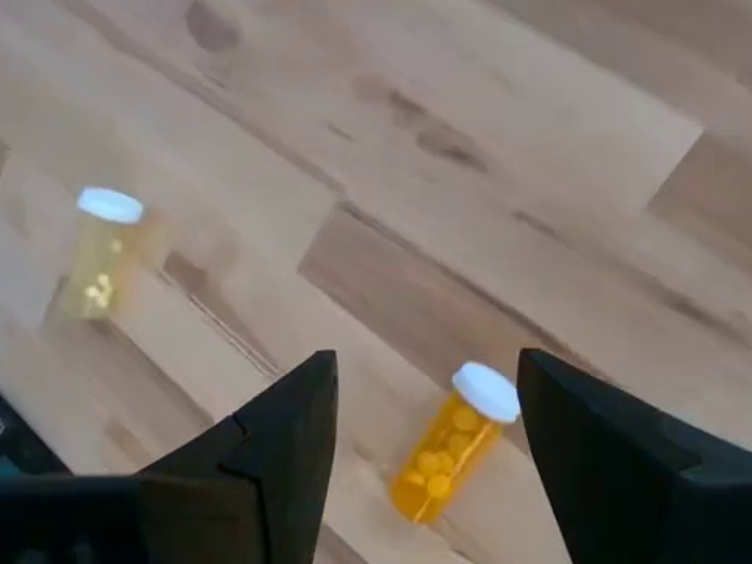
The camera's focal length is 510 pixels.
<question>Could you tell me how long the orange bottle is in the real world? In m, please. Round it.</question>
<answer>0.07</answer>
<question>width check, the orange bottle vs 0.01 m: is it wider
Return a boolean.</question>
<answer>True</answer>
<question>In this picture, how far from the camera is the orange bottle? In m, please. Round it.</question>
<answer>0.20</answer>
